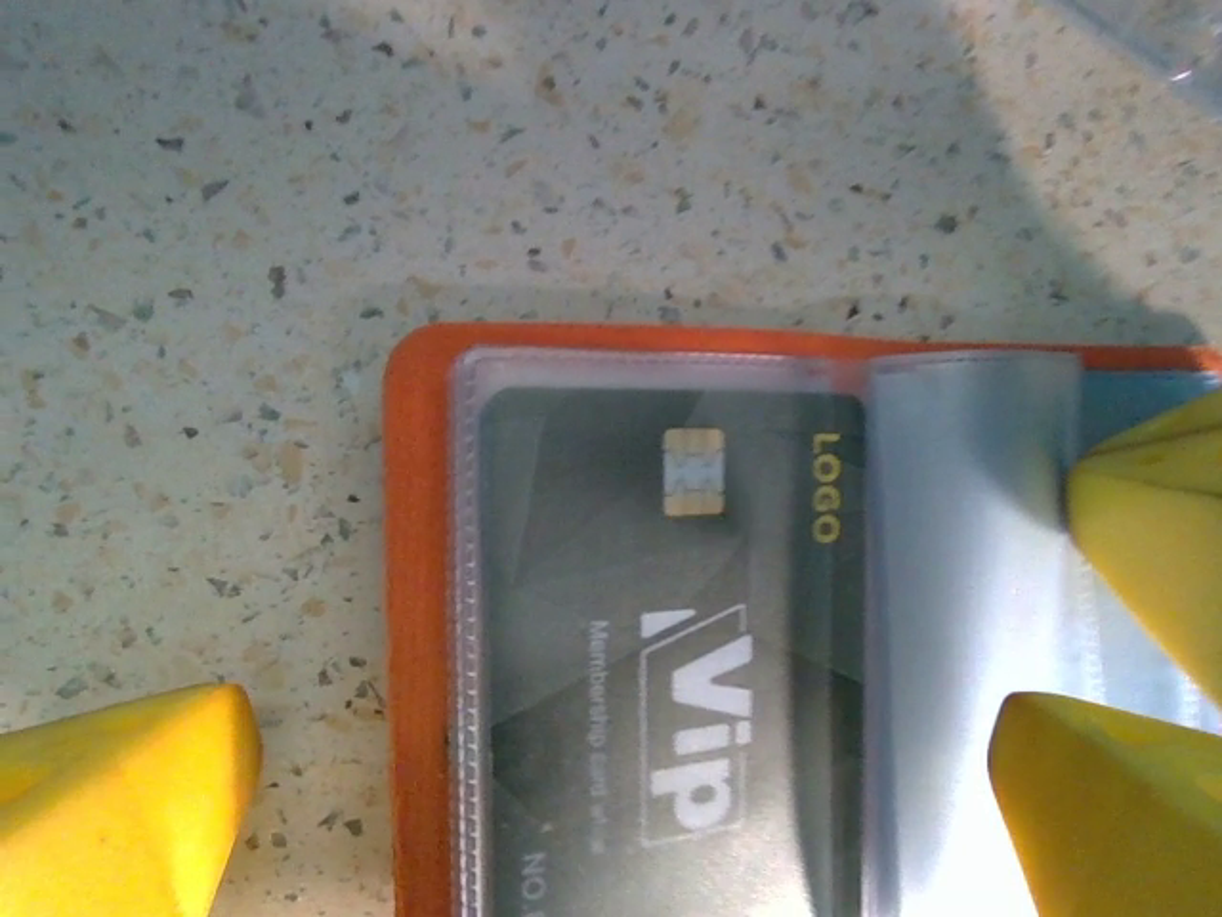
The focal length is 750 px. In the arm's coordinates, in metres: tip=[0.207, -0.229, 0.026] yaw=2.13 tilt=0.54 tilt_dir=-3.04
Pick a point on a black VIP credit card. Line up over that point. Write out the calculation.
Black VIP credit card: at (659, 633)
Going straight down, the gripper lands at: (611, 717)
Error right in the image ≈ 0.007 m
Error up in the image ≈ 0.011 m
Image right, in the arm's axes = (cos(yaw), sin(yaw)) = (cos(2.13), sin(2.13)) = (-0.531, 0.848)
Image up, in the arm's axes = (-sin(yaw), cos(yaw)) = (-0.848, -0.531)
Move = error right * image right + error up * image up = 0.007 * (-0.531, 0.848) + 0.011 * (-0.848, -0.531) = (-0.013, 0.000) m
Target = tip + move = (0.207, -0.229) + (-0.013, 0.000) = (0.194, -0.229) m
Distance to move = sqrt((-0.013)^2 + 0.000^2) = 0.013 m
Lined up before the move (within 0.02 m)? 0.013 < 0.02, so yes
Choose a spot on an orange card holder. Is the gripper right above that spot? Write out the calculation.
Orange card holder: at (417, 633)
Going straight down, the gripper lands at: (611, 717)
Error right in the image ≈ -0.025 m
Error up in the image ≈ 0.011 m
Image right, in the arm's axes = (cos(yaw), sin(yaw)) = (cos(2.13), sin(2.13)) = (-0.531, 0.848)
Image up, in the arm's axes = (-sin(yaw), cos(yaw)) = (-0.848, -0.531)
Move = error right * image right + error up * image up = -0.025 * (-0.531, 0.848) + 0.011 * (-0.848, -0.531) = (0.004, -0.027) m
Target = tip + move = (0.207, -0.229) + (0.004, -0.027) = (0.211, -0.256) m
Distance to move = sqrt(0.004^2 + (-0.027)^2) = 0.027 m
Lined up (within 0.02 m)? 0.027 >= 0.02, so no
